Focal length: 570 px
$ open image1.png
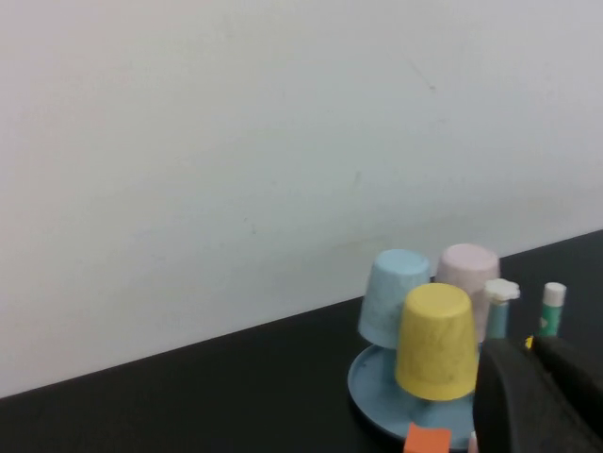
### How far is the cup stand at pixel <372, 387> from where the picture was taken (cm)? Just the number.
61.4

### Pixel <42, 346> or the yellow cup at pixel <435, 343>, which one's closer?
yellow cup at pixel <435, 343>

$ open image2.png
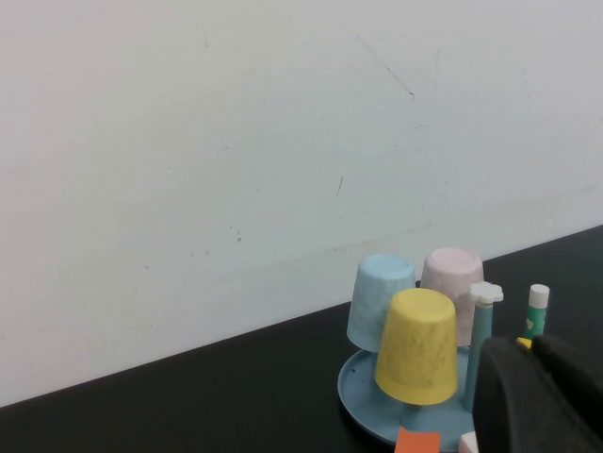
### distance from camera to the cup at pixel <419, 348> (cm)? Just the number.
45.0

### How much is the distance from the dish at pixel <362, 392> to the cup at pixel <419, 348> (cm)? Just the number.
18.5

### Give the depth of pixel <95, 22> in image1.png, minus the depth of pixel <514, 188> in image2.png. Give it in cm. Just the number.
-37.7

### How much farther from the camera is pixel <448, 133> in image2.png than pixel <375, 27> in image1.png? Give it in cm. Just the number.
13.1

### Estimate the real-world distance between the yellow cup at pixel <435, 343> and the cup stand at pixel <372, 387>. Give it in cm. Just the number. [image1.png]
18.7

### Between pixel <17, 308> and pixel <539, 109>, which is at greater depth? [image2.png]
pixel <539, 109>

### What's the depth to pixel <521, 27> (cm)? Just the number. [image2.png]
79.6

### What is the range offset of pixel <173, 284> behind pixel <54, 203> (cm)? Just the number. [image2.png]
9.5

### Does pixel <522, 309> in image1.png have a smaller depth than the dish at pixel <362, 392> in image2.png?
No

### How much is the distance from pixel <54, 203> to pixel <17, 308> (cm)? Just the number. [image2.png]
11.7

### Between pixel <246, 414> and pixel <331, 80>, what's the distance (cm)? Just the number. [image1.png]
38.0

